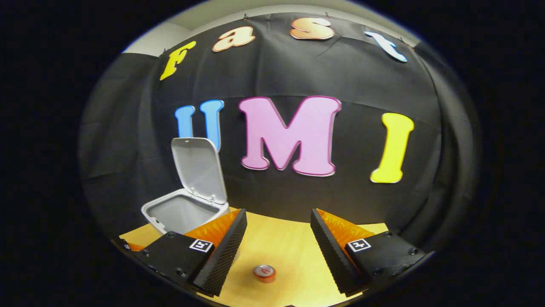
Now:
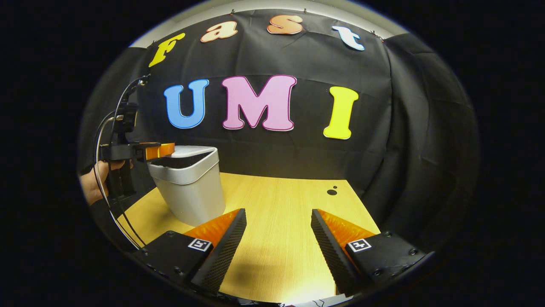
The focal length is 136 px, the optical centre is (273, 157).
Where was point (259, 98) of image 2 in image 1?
[290, 130]
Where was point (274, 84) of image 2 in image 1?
[310, 109]
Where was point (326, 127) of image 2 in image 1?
[375, 169]
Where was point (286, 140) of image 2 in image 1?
[322, 187]
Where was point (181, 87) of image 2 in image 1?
[192, 108]
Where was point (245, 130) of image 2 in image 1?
[270, 172]
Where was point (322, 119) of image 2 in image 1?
[371, 159]
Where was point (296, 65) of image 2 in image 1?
[337, 82]
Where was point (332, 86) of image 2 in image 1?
[385, 113]
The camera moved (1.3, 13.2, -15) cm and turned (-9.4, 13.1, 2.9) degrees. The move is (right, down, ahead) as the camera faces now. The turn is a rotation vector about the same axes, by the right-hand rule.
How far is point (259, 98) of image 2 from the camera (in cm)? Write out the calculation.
Same point in image 1: (290, 130)
Lens distortion: too large to triangulate
Depth ≈ 56.0 cm
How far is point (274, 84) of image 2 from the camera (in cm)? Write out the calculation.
Same point in image 1: (310, 109)
Lens distortion: too large to triangulate
Depth ≈ 52.8 cm
